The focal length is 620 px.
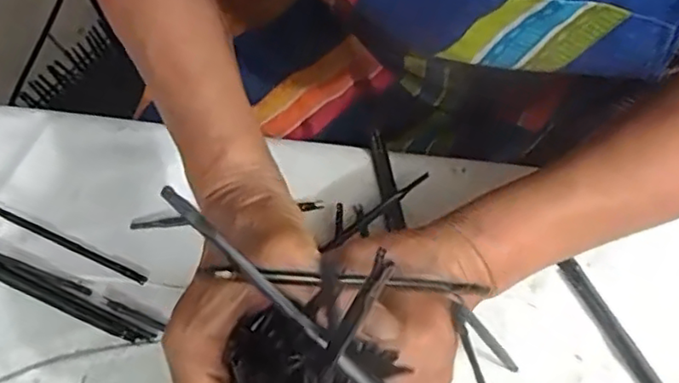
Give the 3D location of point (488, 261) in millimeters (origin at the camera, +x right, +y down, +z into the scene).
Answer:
(80, 38, 337)

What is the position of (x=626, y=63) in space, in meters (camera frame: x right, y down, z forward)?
(0.129, -0.058, 0.287)

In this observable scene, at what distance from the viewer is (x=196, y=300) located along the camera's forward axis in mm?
260

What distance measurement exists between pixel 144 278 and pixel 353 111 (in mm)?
219

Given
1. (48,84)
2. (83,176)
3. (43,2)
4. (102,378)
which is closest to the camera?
(102,378)

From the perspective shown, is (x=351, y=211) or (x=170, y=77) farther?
(x=351, y=211)

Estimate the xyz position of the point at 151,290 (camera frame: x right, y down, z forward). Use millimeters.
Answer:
(-129, 67, 415)

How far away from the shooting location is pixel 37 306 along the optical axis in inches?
16.26

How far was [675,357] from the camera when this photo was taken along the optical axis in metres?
0.41

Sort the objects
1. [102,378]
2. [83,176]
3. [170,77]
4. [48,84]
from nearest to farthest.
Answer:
[170,77]
[102,378]
[83,176]
[48,84]

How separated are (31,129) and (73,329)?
15.5 centimetres

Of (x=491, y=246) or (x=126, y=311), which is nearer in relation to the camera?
(x=491, y=246)

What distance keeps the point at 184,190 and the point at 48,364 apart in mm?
146

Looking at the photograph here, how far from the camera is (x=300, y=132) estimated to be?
0.50 meters

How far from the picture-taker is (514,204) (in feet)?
1.10

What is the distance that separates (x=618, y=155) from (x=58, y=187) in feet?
1.20

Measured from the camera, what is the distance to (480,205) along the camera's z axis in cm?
34.1

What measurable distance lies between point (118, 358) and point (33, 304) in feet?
0.24

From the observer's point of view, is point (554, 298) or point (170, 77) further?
point (554, 298)

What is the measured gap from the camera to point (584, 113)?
0.47 meters

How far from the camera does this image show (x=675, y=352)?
408 mm

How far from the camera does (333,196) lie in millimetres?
433

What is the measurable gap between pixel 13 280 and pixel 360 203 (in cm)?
24.7
